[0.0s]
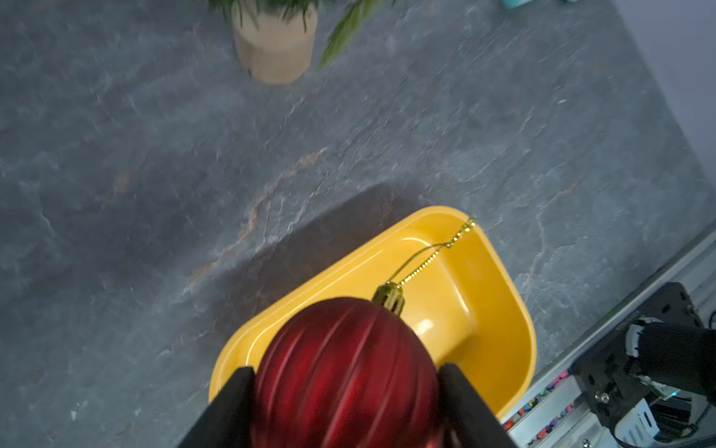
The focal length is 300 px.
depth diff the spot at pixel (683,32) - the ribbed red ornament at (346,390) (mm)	381
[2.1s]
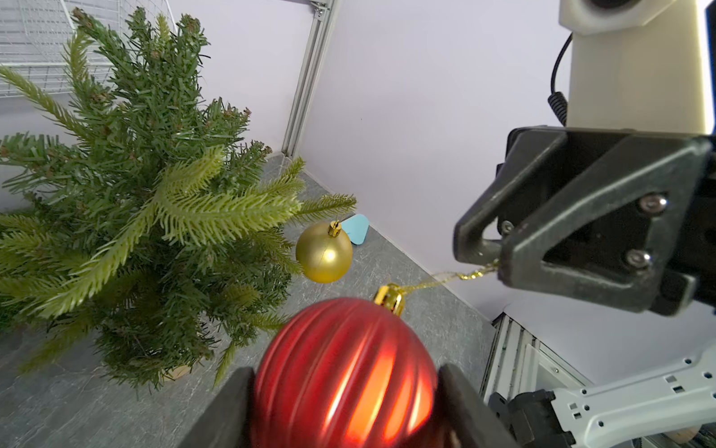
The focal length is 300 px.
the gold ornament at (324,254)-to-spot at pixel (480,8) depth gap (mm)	284
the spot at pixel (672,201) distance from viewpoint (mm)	110
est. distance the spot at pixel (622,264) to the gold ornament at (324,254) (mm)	215
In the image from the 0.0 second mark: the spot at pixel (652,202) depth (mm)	436
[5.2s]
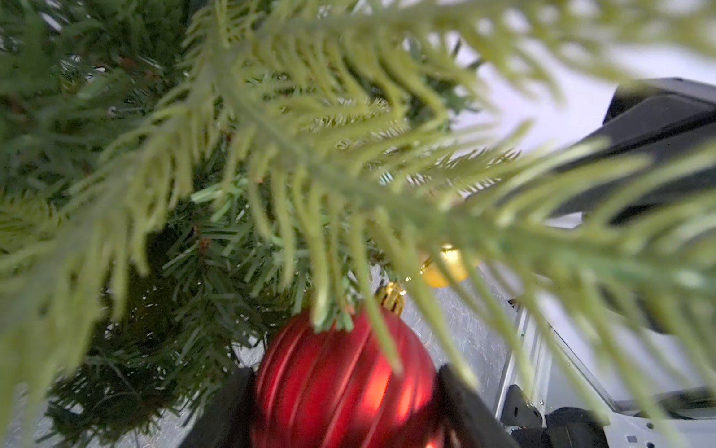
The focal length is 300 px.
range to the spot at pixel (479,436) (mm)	69
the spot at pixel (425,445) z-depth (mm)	70
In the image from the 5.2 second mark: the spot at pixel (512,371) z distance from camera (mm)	564
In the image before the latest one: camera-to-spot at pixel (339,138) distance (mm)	817
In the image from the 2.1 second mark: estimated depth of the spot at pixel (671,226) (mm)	113
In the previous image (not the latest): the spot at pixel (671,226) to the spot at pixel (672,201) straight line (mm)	9
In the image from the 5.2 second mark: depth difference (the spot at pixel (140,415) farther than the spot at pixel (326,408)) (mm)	58
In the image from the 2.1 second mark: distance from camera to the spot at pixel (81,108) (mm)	174
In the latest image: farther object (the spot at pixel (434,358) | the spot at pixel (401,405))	spot at pixel (434,358)
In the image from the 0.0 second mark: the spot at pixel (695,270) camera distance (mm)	441
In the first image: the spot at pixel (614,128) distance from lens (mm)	435
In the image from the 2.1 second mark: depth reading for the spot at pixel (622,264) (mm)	119
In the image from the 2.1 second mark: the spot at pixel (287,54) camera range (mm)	721
